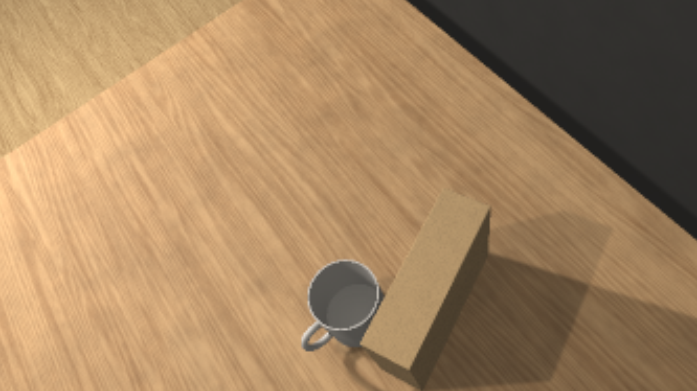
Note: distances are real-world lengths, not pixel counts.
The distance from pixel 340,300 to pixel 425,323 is 0.22 metres.
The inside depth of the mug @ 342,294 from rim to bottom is 0.09 metres.
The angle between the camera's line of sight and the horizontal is 60°.
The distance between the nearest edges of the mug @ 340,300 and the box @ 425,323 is 0.02 metres.
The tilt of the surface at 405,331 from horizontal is 0°.
